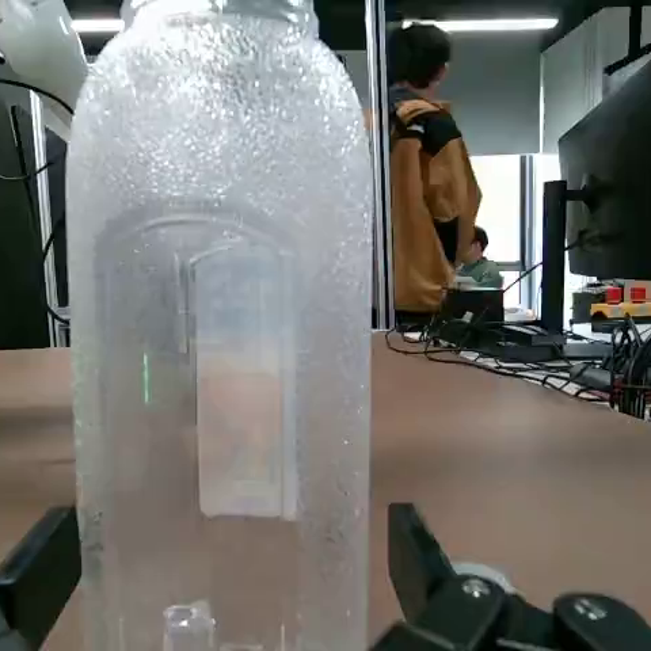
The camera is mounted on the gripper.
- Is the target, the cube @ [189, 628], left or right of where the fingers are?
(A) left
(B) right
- A
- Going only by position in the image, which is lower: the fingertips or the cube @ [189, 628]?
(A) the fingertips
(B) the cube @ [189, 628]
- B
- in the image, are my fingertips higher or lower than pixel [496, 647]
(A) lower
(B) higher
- B
